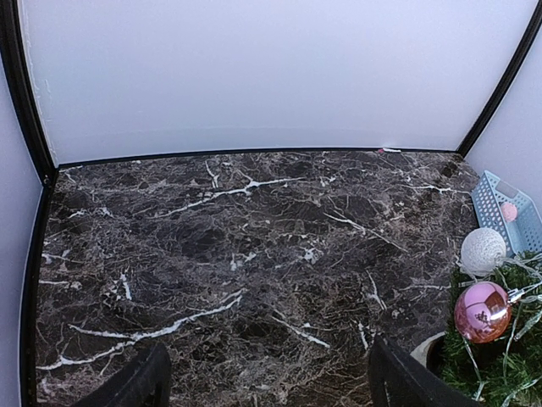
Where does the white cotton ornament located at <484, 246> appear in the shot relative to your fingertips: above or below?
above
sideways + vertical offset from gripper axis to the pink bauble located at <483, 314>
5.9 inches to the right, then 1.8 inches down
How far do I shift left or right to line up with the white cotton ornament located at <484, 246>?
8.3 inches to the right
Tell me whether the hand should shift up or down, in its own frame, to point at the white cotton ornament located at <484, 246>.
down
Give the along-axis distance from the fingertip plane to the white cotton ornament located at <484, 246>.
about 5.0 inches
